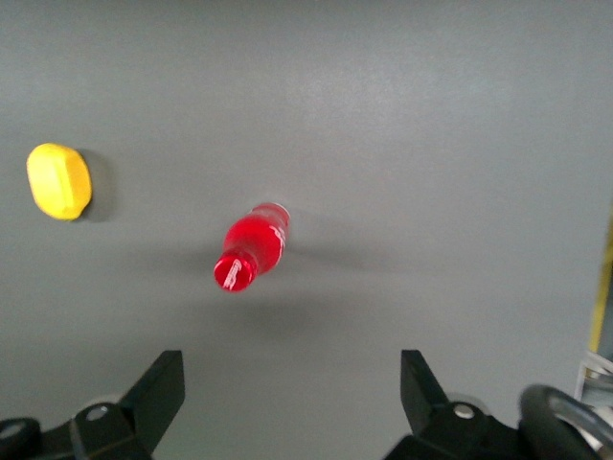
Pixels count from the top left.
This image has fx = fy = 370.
A string stretched from the surface at <109, 241> to the surface at <158, 374> would measure 364 mm.
In camera coordinates, the coke bottle @ <250, 247> has a depth of 277 mm.
Looking through the camera, the surface at <220, 304> is about 445 mm away.
The distance between the lens and the surface at <312, 397> is 470 mm.
The surface at <419, 319> sits 450 mm from the camera.
Between the surface at <548, 336> and the surface at <158, 374>, the lens is nearest to the surface at <158, 374>.
In this image, the depth of the surface at <135, 208> is roughly 422 mm.
